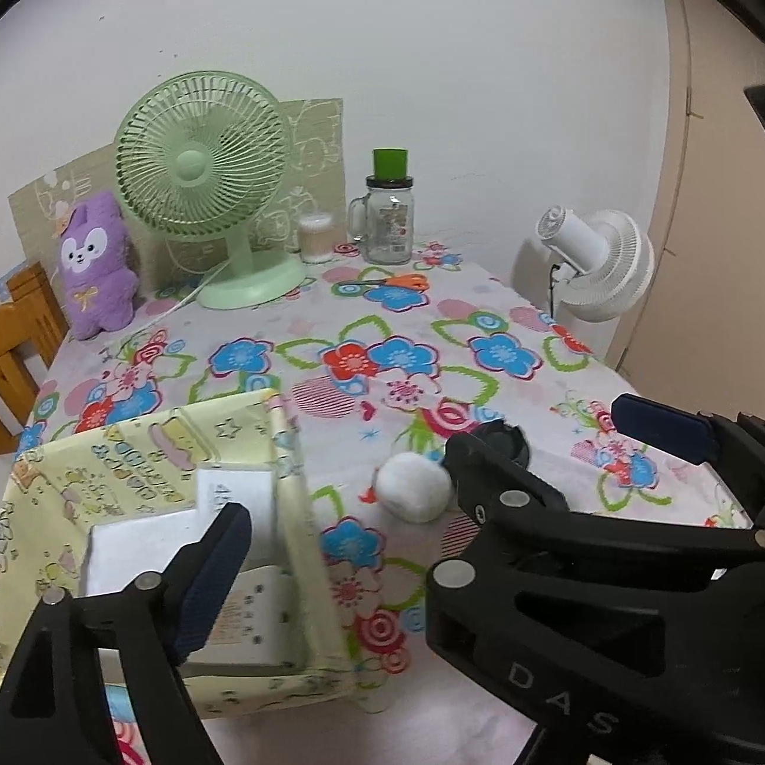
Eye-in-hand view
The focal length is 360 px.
Q1. Towing the ball and the white fan at pixel x=606, y=272 away from the lens together, is the white fan at pixel x=606, y=272 the trailing one?
1) no
2) yes
A1. 1

Q2. If this photo were turned upside down, would the green fan at pixel x=202, y=150 show up to the right or left of the ball?
1) left
2) right
A2. 2

Q3. Would nudging the ball rightward in the camera's view give it more room from the green fan at pixel x=202, y=150?
1) no
2) yes
A3. 2

Q4. Does reaching the green fan at pixel x=202, y=150 with the camera take a longer move than reaching the white fan at pixel x=606, y=272?
1) yes
2) no
A4. 2

